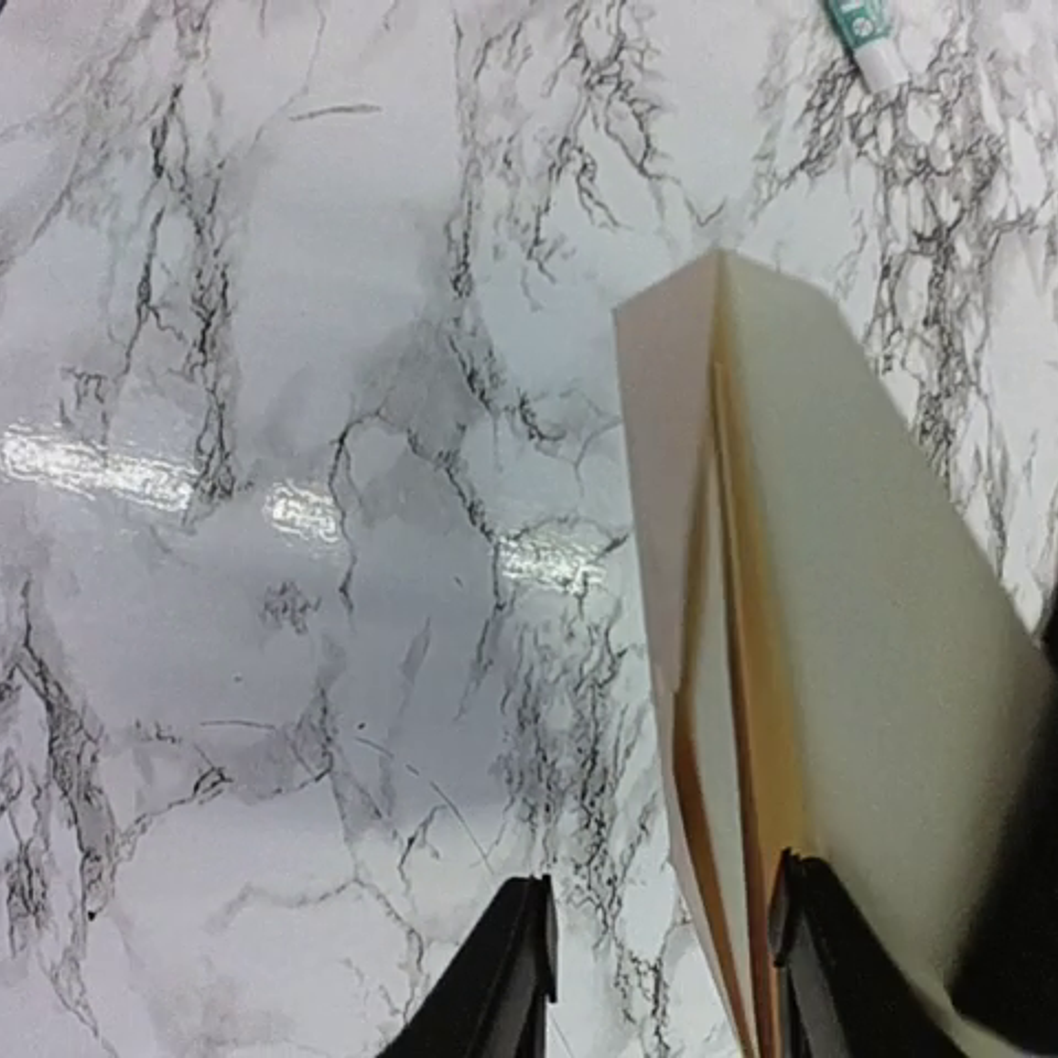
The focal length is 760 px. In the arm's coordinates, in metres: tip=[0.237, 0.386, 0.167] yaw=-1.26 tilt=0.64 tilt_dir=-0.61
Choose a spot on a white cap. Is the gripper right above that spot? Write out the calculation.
White cap: at (878, 60)
Going straight down, the gripper lands at: (394, 663)
Offset right in the image ≈ 0.204 m
Offset up in the image ≈ 0.241 m
Image right, in the arm's axes = (cos(yaw), sin(yaw)) = (cos(-1.26), sin(-1.26)) = (0.306, -0.952)
Image up, in the arm's axes = (-sin(yaw), cos(yaw)) = (0.952, 0.306)
Move = offset right * image right + offset up * image up = 0.204 * (0.306, -0.952) + 0.241 * (0.952, 0.306) = (0.292, -0.120) m
Target = tip + move = (0.237, 0.386) + (0.292, -0.120) = (0.529, 0.266) m
Distance to move = sqrt(0.292^2 + (-0.120)^2) = 0.316 m
Lined up (within 0.02 m)? 0.316 >= 0.02, so no
